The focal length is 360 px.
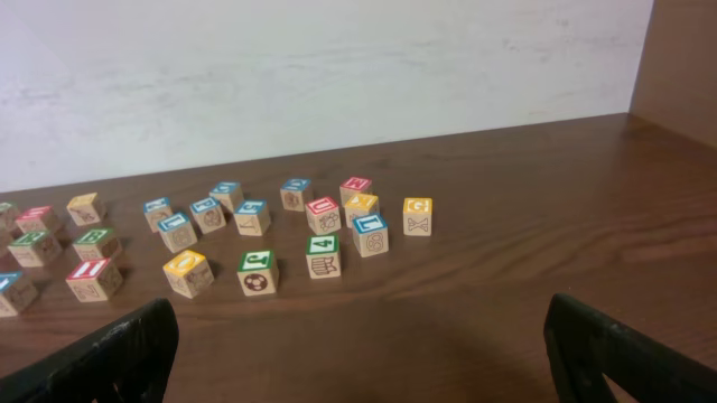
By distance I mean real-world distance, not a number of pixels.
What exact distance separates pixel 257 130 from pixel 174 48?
16.4 centimetres

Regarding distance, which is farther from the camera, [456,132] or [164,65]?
[456,132]

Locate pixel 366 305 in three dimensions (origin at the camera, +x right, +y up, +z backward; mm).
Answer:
(11, -93, -321)

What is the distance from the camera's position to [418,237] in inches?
15.61

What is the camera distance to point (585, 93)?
63.0cm

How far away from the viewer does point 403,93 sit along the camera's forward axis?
0.595 metres

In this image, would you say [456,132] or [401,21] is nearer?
[401,21]

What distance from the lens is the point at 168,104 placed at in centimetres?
56.1

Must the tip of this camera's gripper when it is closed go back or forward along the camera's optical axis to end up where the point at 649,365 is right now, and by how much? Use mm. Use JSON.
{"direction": "back", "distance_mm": 33}

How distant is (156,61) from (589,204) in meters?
0.612

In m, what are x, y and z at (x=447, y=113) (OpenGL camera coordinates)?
(0.158, 0.147, -0.620)

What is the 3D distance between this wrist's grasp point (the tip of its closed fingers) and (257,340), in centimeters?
23.4

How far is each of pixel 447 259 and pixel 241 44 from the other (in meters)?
0.422

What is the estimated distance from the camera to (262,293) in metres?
0.344

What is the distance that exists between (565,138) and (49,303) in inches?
27.98

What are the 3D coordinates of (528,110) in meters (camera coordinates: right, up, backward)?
(0.303, 0.157, -0.633)

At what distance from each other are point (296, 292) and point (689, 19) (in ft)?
2.221

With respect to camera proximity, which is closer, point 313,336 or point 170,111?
point 313,336

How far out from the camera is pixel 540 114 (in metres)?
0.641

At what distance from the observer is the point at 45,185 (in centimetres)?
60.3

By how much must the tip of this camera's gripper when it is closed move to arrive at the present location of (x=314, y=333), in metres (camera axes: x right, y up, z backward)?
(-0.034, -0.076, -0.207)

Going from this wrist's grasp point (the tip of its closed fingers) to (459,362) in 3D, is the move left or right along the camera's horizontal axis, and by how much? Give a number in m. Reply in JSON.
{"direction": "right", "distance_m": 0.077}

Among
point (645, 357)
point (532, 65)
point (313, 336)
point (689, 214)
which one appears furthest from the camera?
point (532, 65)

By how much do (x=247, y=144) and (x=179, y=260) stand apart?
29.6 centimetres

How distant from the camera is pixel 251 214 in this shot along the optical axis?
1.350 ft

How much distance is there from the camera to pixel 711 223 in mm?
371

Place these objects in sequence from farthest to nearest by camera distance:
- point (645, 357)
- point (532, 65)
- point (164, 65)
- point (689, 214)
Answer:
point (532, 65) → point (164, 65) → point (689, 214) → point (645, 357)
